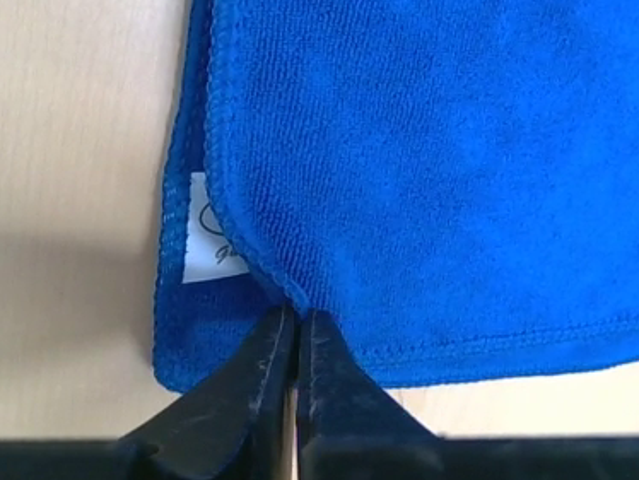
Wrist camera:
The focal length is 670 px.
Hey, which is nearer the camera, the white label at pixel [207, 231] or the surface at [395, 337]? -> white label at pixel [207, 231]
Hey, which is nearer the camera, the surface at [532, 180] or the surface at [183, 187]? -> surface at [183, 187]
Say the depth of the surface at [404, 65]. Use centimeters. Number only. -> 15.1
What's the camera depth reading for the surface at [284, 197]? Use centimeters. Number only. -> 15.1
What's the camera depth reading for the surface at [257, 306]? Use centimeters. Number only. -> 16.0
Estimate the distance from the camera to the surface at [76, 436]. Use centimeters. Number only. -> 15.5
